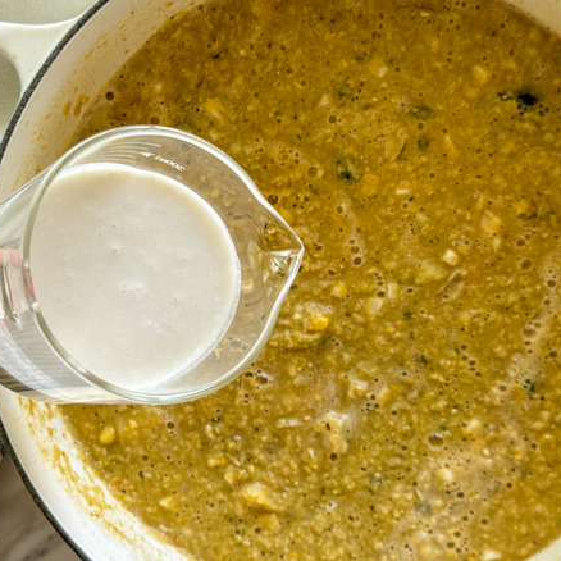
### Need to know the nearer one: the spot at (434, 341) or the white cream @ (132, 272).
The white cream @ (132, 272), it seems.

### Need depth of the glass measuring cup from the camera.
Roughly 36.2 cm from the viewpoint.

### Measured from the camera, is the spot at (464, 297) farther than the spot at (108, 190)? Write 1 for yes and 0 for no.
1

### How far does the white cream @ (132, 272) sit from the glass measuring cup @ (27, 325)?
Just about 3.3 cm.

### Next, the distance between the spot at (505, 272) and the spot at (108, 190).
Estimated: 14.6 cm.

